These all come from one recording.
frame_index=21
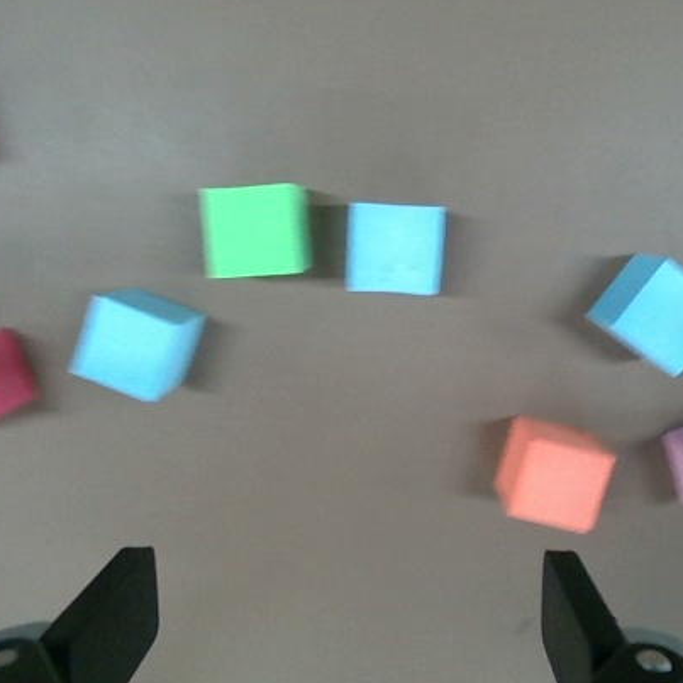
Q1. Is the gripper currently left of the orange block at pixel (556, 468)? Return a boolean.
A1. true

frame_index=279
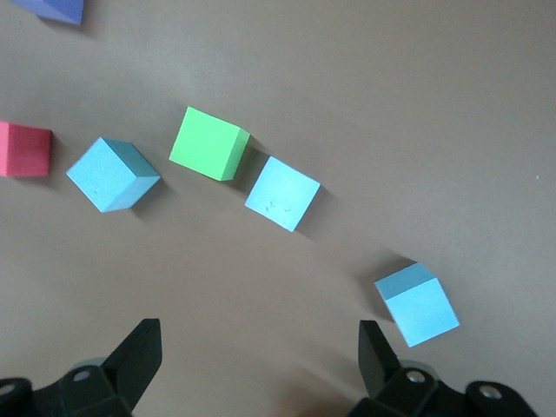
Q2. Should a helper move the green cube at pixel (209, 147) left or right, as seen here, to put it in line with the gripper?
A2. right

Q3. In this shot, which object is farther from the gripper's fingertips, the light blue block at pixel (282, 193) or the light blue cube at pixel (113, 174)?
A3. light blue cube

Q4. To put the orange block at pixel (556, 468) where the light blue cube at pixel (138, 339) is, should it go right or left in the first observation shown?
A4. left

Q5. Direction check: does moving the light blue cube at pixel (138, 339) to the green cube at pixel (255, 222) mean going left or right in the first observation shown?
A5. right

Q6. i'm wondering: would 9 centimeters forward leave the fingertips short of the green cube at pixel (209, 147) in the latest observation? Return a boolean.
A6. true

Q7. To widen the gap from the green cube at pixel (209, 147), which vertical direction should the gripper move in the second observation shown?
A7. down

